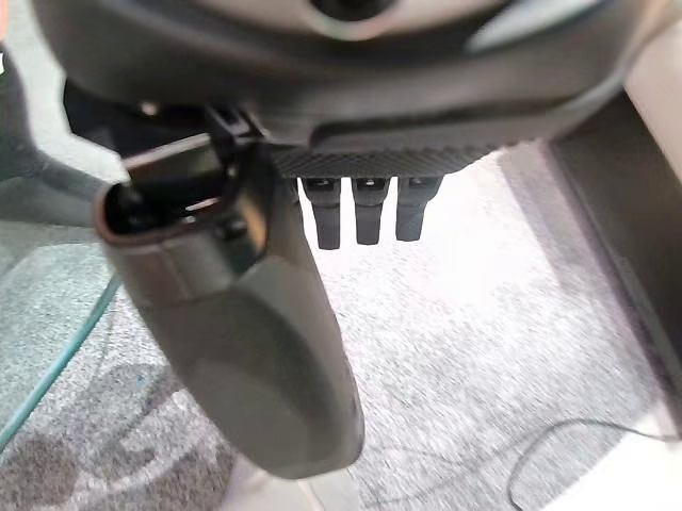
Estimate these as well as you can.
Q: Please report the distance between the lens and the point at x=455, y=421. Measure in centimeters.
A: I'd say 53.6 centimeters.
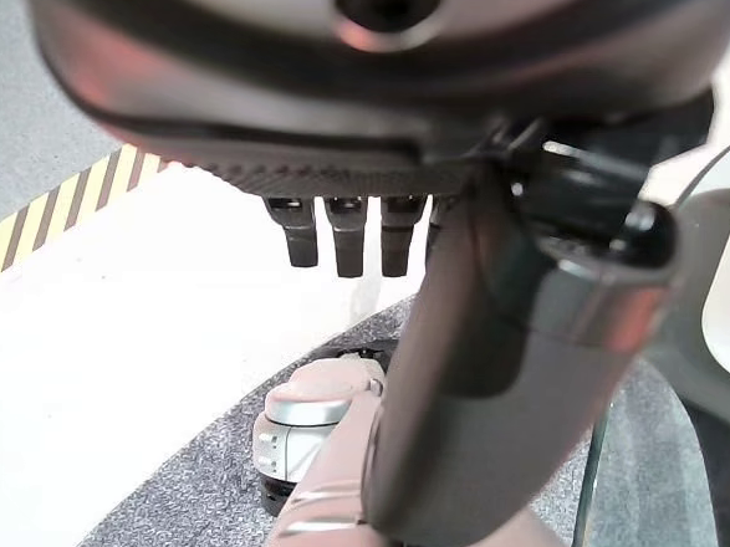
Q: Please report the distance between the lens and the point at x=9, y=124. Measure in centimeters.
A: I'd say 71.6 centimeters.
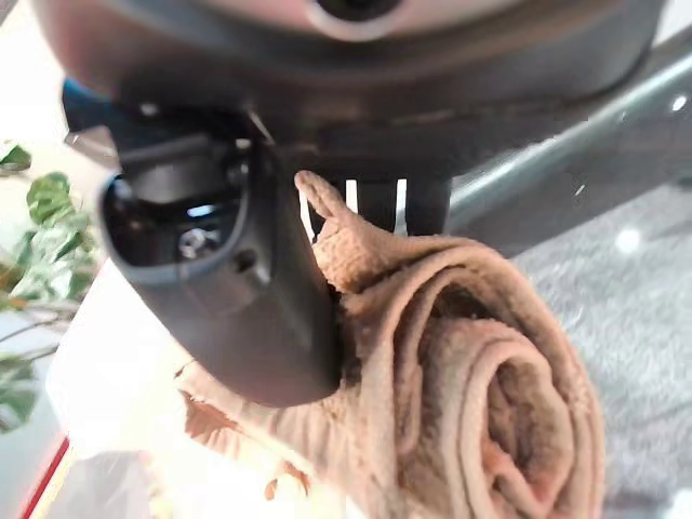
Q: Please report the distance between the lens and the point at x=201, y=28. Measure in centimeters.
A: I'd say 3.9 centimeters.
